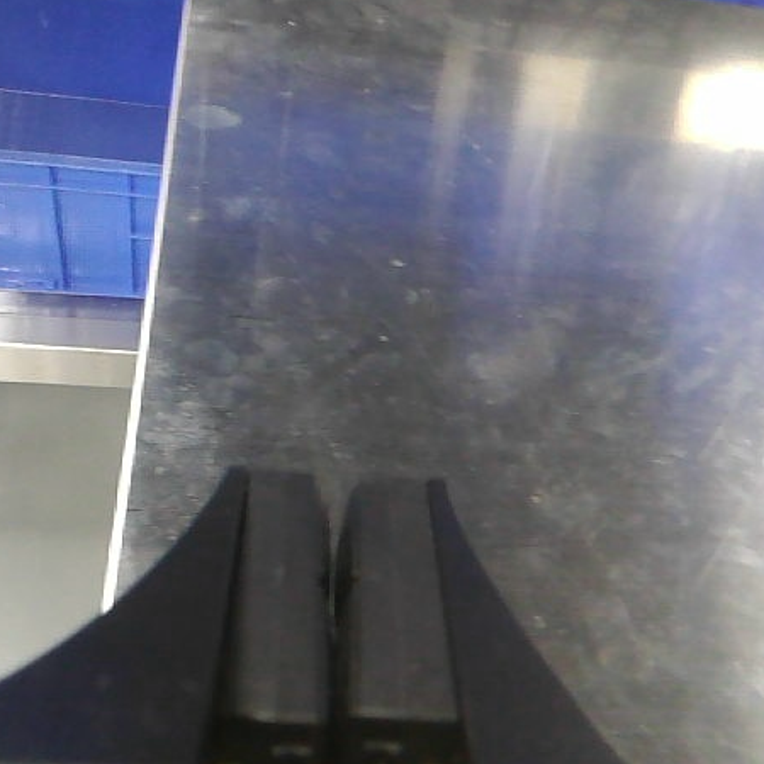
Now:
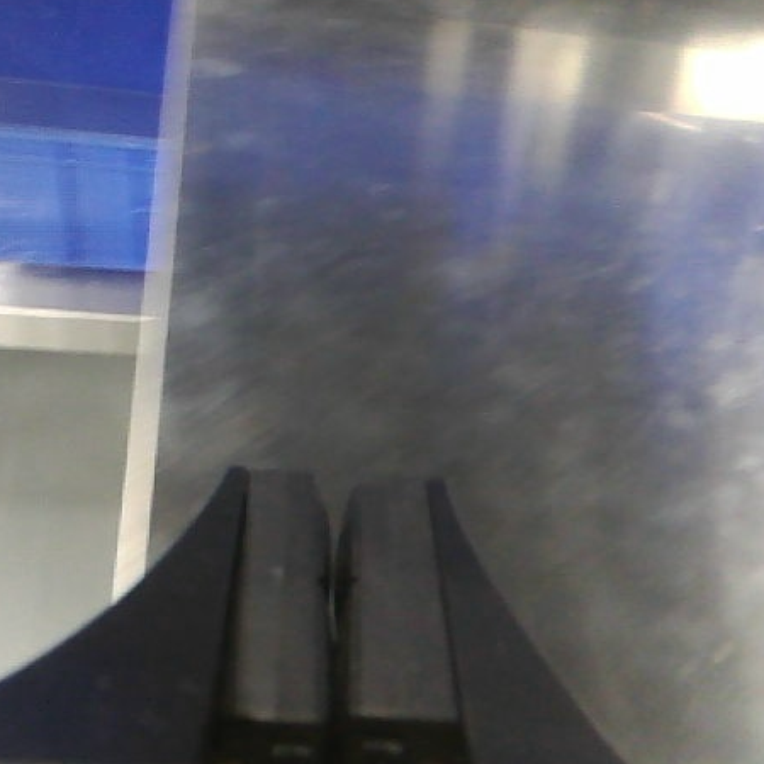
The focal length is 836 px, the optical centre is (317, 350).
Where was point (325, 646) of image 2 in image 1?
on the gripper
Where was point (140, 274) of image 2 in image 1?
[138, 302]
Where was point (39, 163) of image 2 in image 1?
[32, 188]
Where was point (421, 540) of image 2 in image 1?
on the gripper
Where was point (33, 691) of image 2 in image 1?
on the gripper
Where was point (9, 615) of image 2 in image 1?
out of view
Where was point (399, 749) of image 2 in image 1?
on the gripper
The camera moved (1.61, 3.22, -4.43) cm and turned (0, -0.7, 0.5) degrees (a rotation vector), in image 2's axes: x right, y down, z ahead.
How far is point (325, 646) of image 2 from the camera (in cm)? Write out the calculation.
In image 1: it moves with the camera, so can't triangulate
Estimated depth ≈ 8.6 cm
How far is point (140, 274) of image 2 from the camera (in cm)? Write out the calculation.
In image 1: (138, 302)
Lens distortion: small
Corrected for the turn = (138, 302) rotated by (0, 0.7, -0.5) degrees = (148, 304)
Parallax in y = 304 − 274 = 30 px
Pixels from centre = 304 − 350 = -46 px
Depth = (focal length × move down − pixels from centre × move ahead) / parallax = (836 × 3.22 − (-46) × (-4.43)) / 30 = (2691.92 − 203.78) / 30 = 2488.14 / 30 = 82.9 cm
